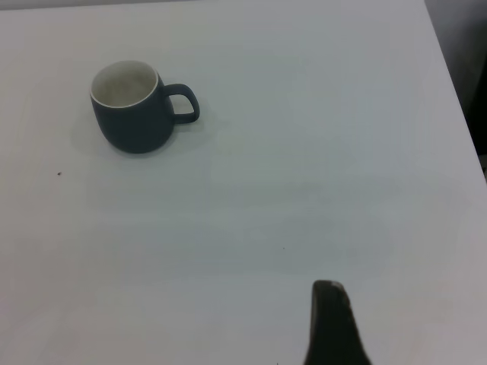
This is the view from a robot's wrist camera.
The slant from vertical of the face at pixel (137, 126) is 1°.
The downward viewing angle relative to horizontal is 57°.
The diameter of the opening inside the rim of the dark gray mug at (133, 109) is 7 centimeters.
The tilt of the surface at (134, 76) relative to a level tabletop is 54°.
